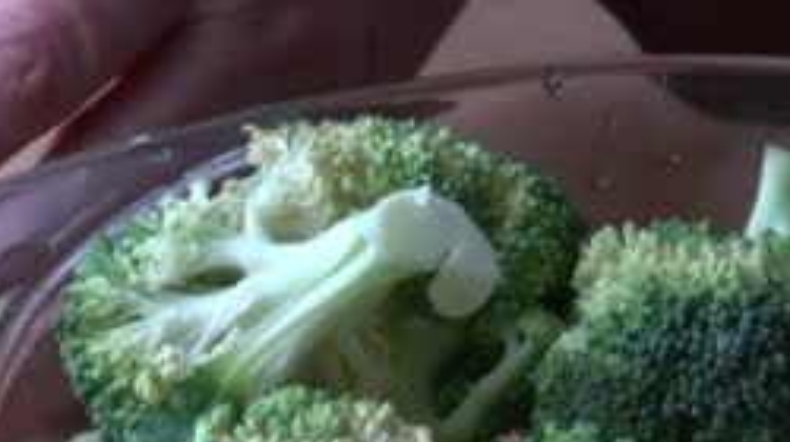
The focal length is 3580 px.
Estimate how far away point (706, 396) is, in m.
0.56
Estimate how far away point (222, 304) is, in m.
0.58
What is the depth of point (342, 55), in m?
0.76
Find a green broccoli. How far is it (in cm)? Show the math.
Location: (317, 282)
Endpoints: (64, 352), (570, 213)
Apparent size = sqrt((570 - 64)^2 + (352 - 213)^2) = 525 px
Real size: about 8.5 cm
Distance from the camera = focal length * real size / apparent size = 3580 * 8.5 / 525 = 58.0 cm
